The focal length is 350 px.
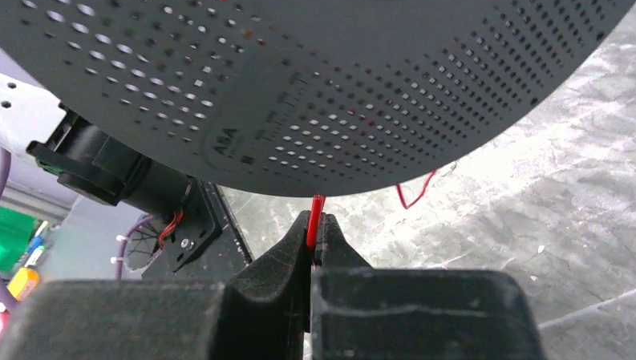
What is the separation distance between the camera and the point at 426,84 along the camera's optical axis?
0.367 feet

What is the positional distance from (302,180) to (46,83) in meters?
0.074

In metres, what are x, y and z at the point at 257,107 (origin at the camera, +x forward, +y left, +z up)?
(0.097, 0.017, 0.020)

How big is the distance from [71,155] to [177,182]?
0.112 m

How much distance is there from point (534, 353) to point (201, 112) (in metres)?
0.088

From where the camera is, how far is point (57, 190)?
0.639m

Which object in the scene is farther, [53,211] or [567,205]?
[53,211]

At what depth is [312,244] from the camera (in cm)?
10.8

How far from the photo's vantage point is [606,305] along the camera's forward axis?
0.166m

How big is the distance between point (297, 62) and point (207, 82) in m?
0.024

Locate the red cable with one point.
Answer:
(314,213)

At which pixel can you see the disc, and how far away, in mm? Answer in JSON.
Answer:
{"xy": [307, 85], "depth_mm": 98}

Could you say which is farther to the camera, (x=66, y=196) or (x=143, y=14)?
(x=66, y=196)

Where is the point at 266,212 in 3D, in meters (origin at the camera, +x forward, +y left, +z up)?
(0.345, 0.050, -0.032)

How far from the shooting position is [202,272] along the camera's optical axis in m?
0.353

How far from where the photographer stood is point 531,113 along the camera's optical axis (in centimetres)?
23.7

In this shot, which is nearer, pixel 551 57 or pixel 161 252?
pixel 551 57

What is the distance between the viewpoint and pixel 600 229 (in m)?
0.182

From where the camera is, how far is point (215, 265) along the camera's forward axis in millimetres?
348
